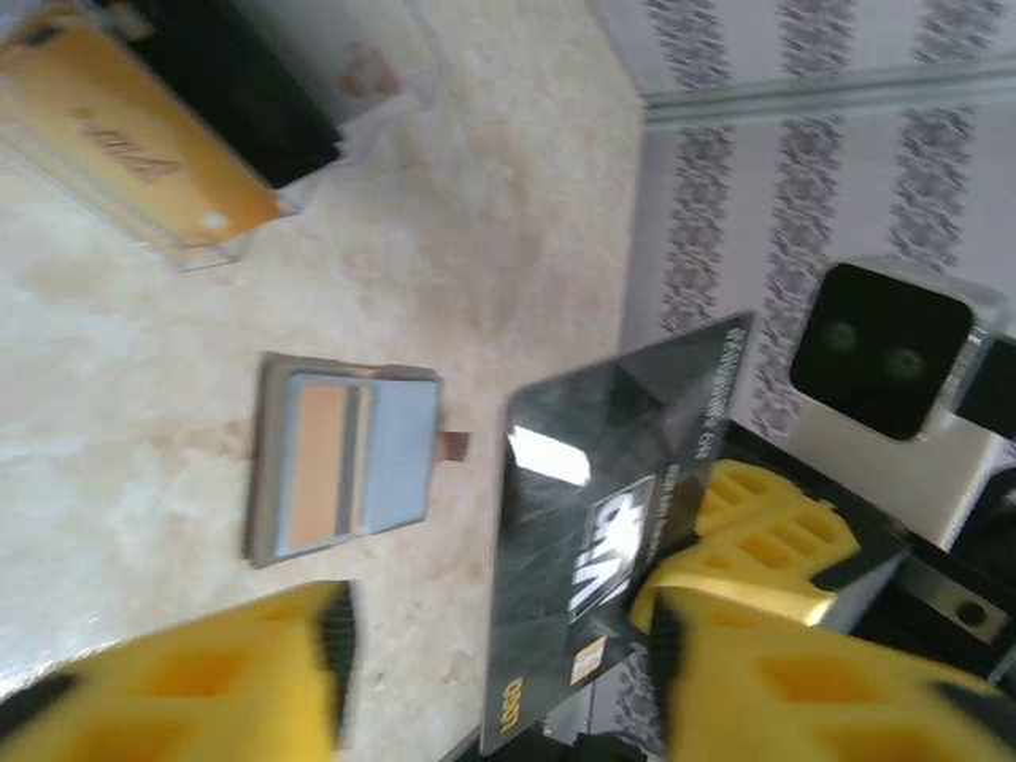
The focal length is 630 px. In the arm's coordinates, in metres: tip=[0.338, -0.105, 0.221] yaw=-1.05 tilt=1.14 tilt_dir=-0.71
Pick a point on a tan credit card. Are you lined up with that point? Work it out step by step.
Tan credit card: pixel (80, 94)
Spot straight below the gripper: (487, 610)
Error right in the image ≈ 0.047 m (measured in the arm's xy plane; from this camera angle, the point appears left of the landing spot)
Error up in the image ≈ 0.109 m
Image right, in the arm's axes = (cos(yaw), sin(yaw)) = (cos(-1.05), sin(-1.05)) = (0.498, -0.867)
Image up, in the arm's axes = (-sin(yaw), cos(yaw)) = (0.867, 0.498)
Move = error right × image right + error up × image up = 0.047 × (0.498, -0.867) + 0.109 × (0.867, 0.498) = (0.118, 0.014) m
Goal = tip + move = (0.338, -0.105) + (0.118, 0.014) = (0.456, -0.091) m
Distance to move = √(0.118² + 0.014²) = 0.119 m
Lined up (within 0.02 m)? 0.119 ≥ 0.02, so no
